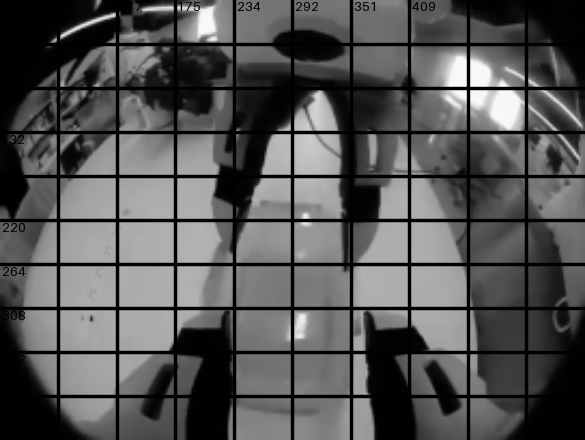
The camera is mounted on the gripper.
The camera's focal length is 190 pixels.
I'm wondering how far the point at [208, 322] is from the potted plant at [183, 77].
51.3 cm
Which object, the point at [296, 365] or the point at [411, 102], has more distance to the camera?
the point at [411, 102]
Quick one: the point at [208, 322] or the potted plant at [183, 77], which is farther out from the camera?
the potted plant at [183, 77]
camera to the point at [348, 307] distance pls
19.7 cm
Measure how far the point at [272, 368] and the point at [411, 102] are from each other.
402.8 cm
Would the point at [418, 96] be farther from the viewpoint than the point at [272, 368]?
yep
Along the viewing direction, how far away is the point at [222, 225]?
12.7 cm
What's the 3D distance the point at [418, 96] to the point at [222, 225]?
393.1 cm
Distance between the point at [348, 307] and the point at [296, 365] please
8.5 cm
